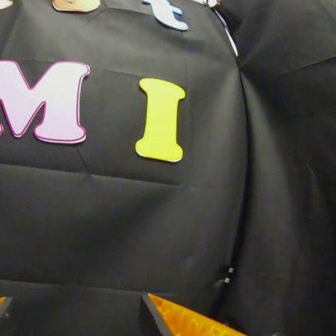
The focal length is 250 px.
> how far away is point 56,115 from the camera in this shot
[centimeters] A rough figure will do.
61
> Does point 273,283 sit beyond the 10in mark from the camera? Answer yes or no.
Yes.
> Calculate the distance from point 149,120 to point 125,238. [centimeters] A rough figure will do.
38
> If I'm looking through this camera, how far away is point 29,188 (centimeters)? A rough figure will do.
57
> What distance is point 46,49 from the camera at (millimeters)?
618
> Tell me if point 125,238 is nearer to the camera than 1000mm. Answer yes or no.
Yes.
